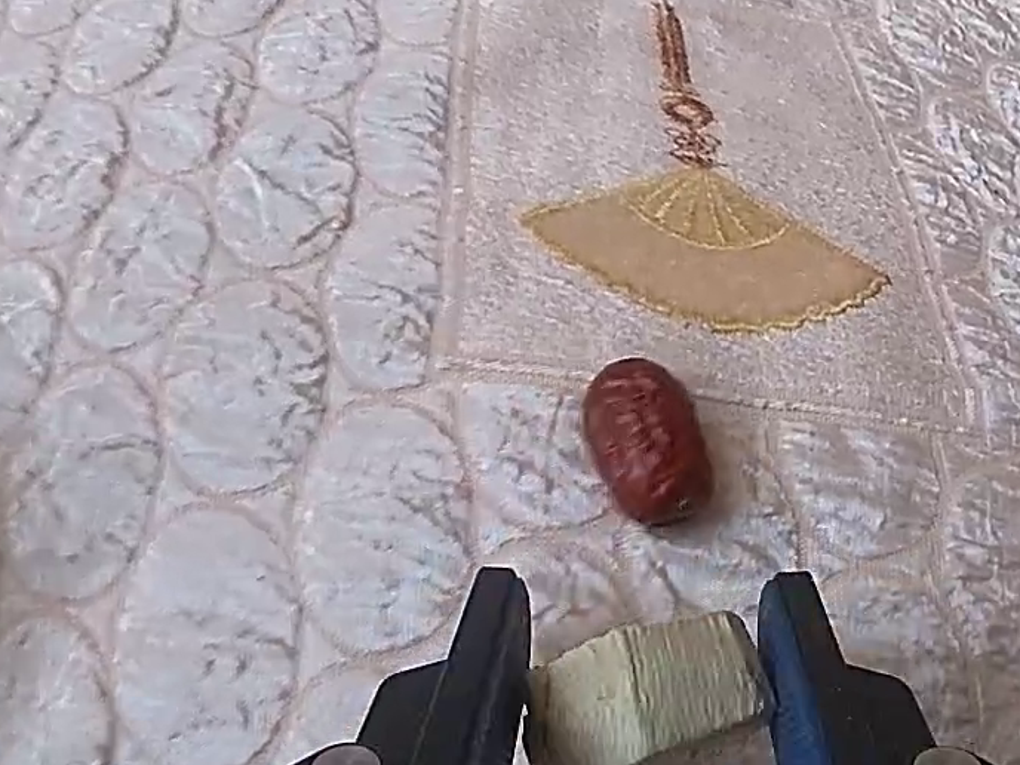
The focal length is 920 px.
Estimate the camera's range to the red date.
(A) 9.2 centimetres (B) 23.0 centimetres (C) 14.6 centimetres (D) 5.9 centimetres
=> C
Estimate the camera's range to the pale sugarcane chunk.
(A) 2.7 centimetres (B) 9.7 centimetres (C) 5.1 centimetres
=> B
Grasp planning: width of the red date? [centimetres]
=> 1.9 centimetres
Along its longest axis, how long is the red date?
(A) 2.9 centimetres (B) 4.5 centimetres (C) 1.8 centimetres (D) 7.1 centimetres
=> A
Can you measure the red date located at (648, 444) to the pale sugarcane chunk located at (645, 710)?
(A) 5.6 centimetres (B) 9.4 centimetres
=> A
